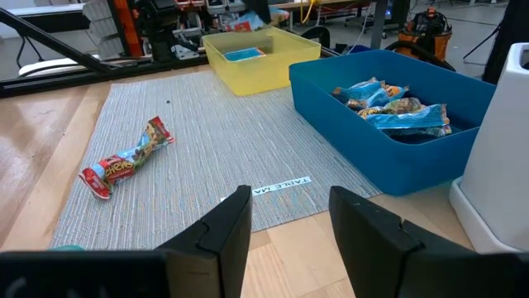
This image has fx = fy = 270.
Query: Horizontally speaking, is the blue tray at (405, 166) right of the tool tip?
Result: Yes.
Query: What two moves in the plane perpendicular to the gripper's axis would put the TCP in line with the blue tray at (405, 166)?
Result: 11.4 cm to the right, 4.2 cm down.
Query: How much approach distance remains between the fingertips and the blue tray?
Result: Approx. 12.4 cm.
